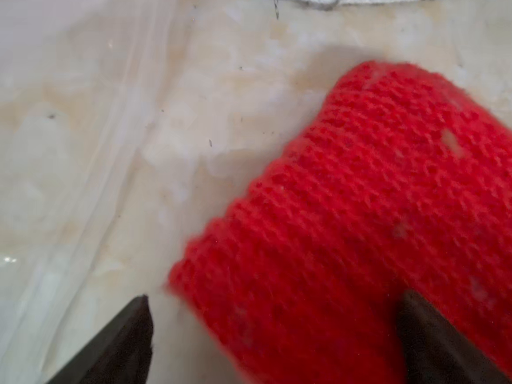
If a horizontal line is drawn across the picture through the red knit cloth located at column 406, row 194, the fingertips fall below it.
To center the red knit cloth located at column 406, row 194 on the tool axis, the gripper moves 4cm right and 3cm up.
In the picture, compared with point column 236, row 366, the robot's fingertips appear higher.
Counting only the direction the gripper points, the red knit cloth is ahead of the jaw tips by 2cm.
